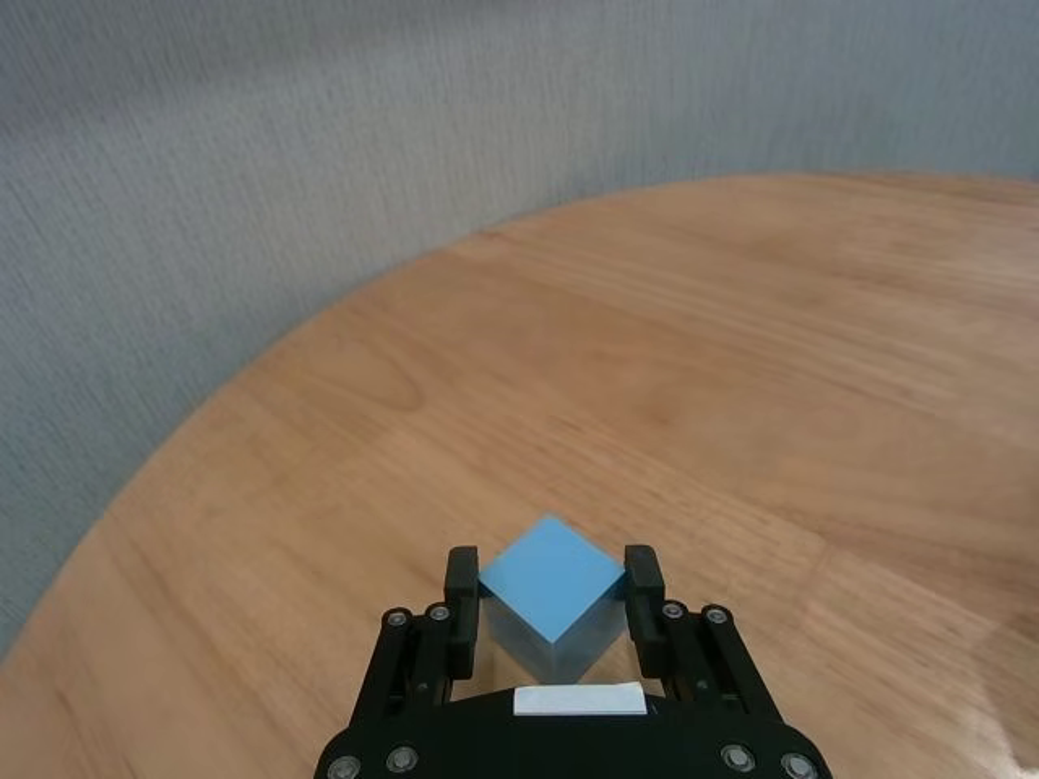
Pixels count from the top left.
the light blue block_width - 39 millimeters
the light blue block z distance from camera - 161 millimeters
